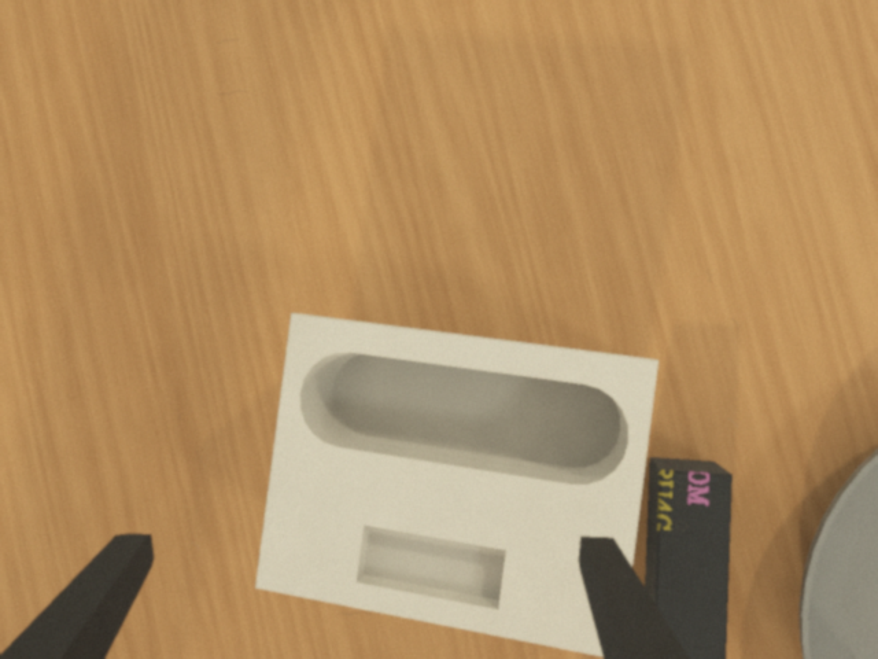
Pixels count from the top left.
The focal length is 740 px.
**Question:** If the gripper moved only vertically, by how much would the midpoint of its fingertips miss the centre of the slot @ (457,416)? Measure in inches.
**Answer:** 0.6 in

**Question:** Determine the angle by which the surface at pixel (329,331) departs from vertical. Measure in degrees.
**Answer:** 90 deg

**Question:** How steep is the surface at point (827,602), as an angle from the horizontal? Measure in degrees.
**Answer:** 29 deg

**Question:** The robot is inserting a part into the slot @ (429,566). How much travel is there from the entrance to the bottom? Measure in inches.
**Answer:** 0.3 in

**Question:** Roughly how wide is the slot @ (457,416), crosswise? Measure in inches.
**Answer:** 1.1 in

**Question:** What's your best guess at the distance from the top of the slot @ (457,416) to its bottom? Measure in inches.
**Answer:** 1.2 in

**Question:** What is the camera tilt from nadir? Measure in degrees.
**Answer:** 10 deg

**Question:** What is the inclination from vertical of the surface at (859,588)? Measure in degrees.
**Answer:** 90 deg

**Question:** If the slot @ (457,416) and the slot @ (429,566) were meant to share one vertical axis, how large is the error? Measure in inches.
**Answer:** 1.7 in

